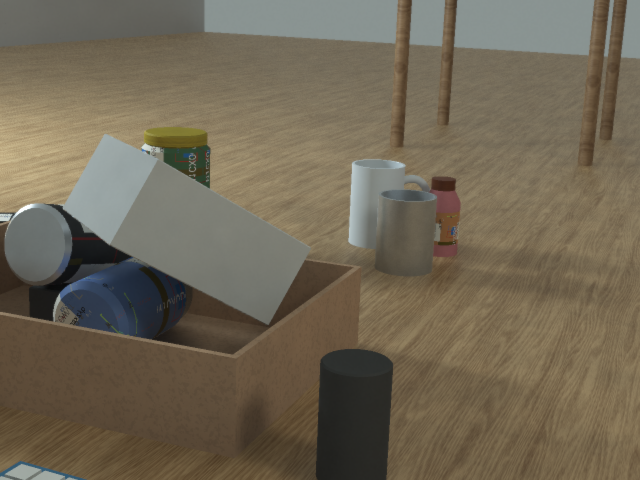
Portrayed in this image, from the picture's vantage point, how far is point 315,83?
128.37 inches

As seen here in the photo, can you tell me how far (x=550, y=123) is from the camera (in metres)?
2.529

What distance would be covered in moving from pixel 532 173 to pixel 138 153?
1.179m

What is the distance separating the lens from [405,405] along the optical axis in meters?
0.815

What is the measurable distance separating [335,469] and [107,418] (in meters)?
0.186

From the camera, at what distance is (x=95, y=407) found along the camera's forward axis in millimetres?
751

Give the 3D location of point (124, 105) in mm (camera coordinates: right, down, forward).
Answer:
(-492, -339, 2551)

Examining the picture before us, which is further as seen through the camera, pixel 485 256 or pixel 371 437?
pixel 485 256

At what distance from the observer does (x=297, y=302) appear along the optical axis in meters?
0.958

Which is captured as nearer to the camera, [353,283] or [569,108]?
[353,283]

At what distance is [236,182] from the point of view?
65.44 inches

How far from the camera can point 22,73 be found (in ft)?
10.543

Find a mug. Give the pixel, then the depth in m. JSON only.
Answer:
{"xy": [405, 232], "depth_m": 1.158}

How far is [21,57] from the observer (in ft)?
12.376

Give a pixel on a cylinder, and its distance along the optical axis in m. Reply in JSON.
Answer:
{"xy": [354, 415], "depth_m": 0.657}

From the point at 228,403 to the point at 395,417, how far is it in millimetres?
152

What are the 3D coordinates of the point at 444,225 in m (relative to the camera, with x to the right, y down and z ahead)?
(0.154, -0.018, 1.250)

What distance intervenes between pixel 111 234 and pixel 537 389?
1.239ft

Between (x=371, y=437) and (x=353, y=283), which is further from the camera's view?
(x=353, y=283)
